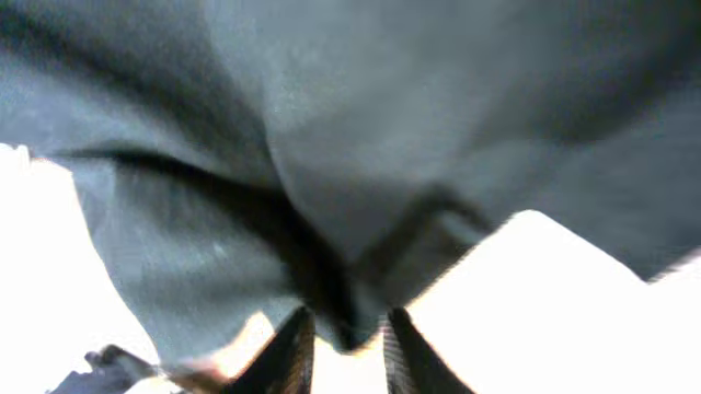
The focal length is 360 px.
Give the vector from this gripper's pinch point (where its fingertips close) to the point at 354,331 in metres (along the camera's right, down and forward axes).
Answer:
(0.004, 0.041, 0.104)

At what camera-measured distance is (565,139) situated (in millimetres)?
104

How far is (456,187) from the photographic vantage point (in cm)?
13.0

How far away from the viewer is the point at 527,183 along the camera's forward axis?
0.12 m

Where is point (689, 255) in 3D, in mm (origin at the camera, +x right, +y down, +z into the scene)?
(99, 17, 102)

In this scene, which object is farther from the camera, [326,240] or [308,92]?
[326,240]

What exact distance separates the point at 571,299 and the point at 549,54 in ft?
0.29

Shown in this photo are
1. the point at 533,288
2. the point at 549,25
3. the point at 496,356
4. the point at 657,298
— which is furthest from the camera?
the point at 496,356

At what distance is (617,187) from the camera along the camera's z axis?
0.339ft

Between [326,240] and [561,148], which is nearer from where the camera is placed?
[561,148]

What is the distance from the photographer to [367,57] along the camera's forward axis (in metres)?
0.12

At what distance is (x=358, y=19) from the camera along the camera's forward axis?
0.373 feet

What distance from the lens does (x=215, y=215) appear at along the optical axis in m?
0.17

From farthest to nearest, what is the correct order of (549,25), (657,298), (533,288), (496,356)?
(496,356) > (533,288) > (657,298) > (549,25)

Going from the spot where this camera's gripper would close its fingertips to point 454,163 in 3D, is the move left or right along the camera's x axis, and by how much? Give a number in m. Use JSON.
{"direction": "right", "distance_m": 0.038}

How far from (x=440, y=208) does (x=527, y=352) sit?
7.8cm

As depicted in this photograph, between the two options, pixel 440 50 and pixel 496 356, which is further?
pixel 496 356

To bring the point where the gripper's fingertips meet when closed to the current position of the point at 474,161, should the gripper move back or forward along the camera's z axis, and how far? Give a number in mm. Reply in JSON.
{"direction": "forward", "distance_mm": 27}

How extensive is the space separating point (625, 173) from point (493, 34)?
55 mm

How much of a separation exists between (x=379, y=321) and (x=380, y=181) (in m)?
0.09

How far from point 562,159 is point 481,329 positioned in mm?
90

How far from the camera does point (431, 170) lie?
13.2 centimetres

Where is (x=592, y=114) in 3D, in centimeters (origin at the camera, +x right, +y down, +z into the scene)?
(6.8, -2.3, 9.8)

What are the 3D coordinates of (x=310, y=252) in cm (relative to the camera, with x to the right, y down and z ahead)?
(-1.9, 2.9, 18.4)

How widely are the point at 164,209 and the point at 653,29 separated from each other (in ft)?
0.62

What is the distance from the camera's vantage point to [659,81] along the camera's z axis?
0.287 feet

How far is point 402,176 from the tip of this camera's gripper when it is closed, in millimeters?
66
